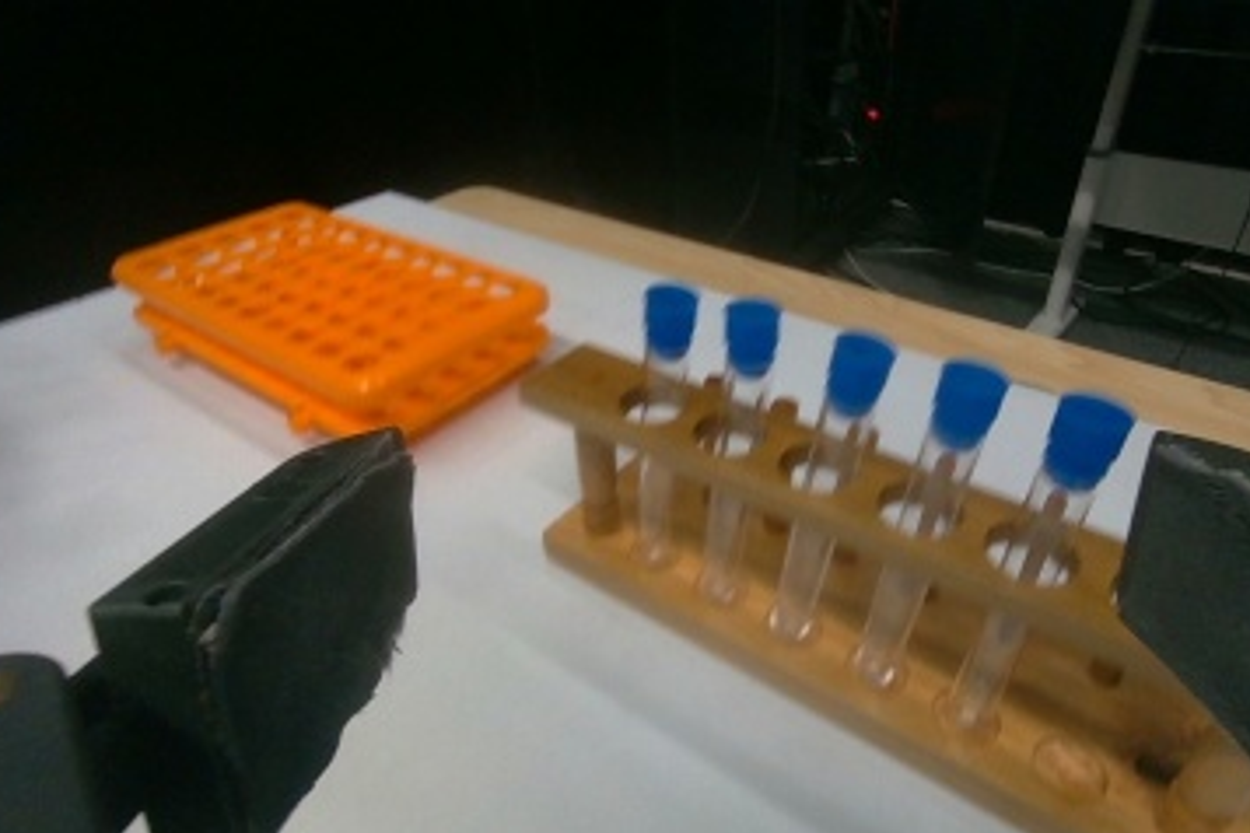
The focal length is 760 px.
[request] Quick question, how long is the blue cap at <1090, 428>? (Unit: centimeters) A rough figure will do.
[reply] 2 cm.
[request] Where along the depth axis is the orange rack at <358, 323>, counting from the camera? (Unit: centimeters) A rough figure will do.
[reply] 38 cm.
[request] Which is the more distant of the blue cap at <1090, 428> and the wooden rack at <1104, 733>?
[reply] The wooden rack.
